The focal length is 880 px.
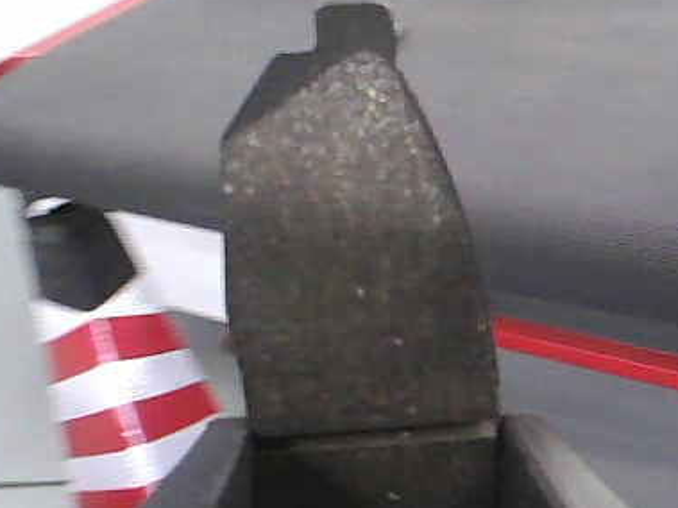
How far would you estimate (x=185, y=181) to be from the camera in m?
0.816

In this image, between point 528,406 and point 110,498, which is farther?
point 528,406

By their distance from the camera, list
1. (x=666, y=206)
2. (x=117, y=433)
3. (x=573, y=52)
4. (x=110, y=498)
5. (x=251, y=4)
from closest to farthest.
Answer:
(x=666, y=206), (x=573, y=52), (x=251, y=4), (x=117, y=433), (x=110, y=498)

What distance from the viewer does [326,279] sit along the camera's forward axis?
0.371ft

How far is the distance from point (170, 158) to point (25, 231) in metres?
0.360

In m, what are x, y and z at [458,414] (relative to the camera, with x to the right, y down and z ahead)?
(0.015, 0.020, 0.111)

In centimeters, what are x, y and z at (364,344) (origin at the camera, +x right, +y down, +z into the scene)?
(0.3, 1.2, 11.2)

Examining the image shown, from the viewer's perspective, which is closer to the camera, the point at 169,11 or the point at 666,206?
the point at 666,206

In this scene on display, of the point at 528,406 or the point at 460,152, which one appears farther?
the point at 528,406

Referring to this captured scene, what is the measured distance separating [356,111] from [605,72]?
0.748 metres

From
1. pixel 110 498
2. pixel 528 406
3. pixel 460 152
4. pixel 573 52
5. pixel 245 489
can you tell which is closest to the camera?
pixel 245 489

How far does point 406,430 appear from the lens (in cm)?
11.1

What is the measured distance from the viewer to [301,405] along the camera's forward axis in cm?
11.2

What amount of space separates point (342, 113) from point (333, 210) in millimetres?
13

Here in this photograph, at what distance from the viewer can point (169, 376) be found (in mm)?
1252

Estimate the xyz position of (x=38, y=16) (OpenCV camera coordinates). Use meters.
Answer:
(-0.530, -0.419, 1.593)

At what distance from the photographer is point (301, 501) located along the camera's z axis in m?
0.112

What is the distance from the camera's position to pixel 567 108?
2.506 feet

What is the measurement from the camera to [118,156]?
34.27 inches

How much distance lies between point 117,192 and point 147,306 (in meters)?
0.348

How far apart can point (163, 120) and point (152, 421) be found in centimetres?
51.9

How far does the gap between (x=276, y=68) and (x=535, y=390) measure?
167.3cm

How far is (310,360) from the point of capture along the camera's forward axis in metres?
0.112
